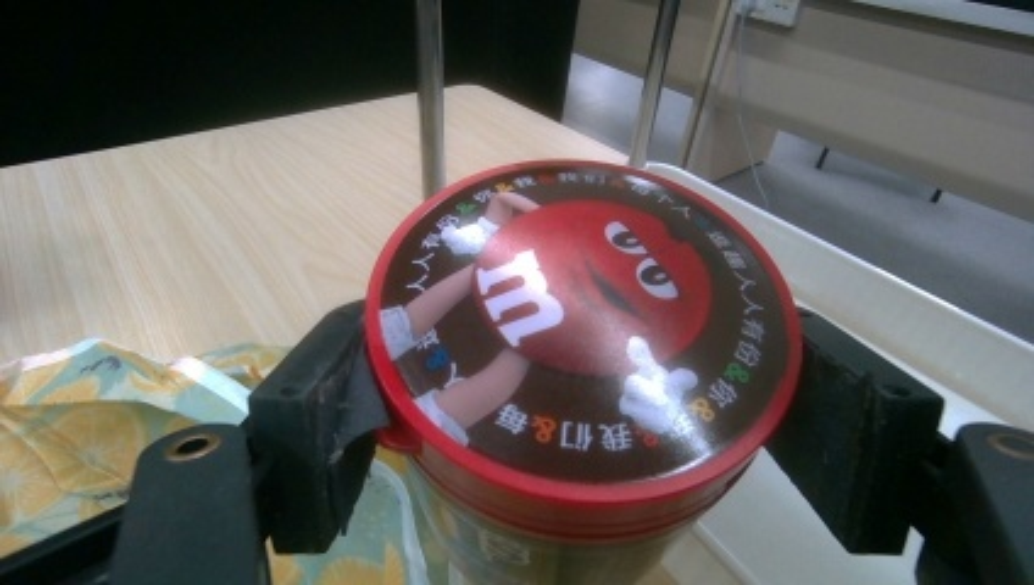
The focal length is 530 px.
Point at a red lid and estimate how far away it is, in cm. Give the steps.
Location: (584, 315)
Edge pixels: (369, 349), (798, 349)
Apparent size = 798 - 369 = 429 px
True size: about 6.3 cm
Depth = focal length * true size / apparent size = 530 * 6.3 / 429 = 7.8 cm
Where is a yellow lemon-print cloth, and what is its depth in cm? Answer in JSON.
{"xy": [96, 400], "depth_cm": 20.3}
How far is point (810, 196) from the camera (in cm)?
190.4
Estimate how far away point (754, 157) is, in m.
2.027
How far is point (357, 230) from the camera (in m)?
0.422
